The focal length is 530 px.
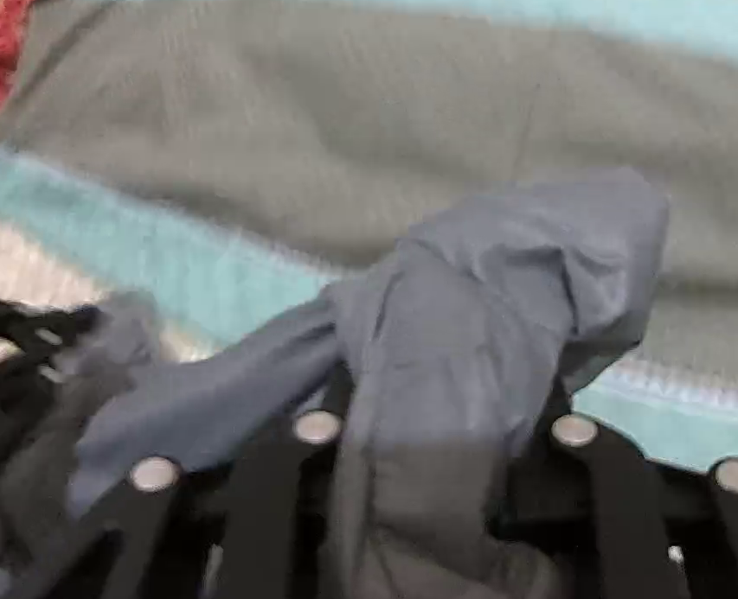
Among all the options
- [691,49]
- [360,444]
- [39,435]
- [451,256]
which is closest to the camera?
[360,444]

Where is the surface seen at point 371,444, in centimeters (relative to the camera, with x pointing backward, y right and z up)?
(-8.4, 0.0, -2.4)

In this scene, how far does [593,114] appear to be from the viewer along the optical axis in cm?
31.3

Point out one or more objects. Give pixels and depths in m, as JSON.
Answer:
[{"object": "striped quilt", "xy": [523, 140], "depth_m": 0.333}]

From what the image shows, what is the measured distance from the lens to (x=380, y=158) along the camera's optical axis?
36.9 centimetres

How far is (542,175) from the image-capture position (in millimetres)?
329

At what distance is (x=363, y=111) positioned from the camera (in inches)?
14.80

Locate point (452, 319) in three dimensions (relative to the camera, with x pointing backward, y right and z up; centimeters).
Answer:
(-9.9, 1.5, -0.4)

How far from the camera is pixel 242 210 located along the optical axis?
0.40m

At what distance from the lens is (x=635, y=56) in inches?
11.79

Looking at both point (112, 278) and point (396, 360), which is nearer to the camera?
point (396, 360)

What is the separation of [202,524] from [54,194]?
20.66 inches

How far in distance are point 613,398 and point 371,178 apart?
0.716 feet

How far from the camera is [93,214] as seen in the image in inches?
18.15

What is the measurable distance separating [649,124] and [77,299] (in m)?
0.47

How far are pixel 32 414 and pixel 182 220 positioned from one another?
277 mm

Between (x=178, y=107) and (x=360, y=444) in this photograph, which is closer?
(x=360, y=444)

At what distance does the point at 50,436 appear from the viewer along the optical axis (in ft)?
0.56
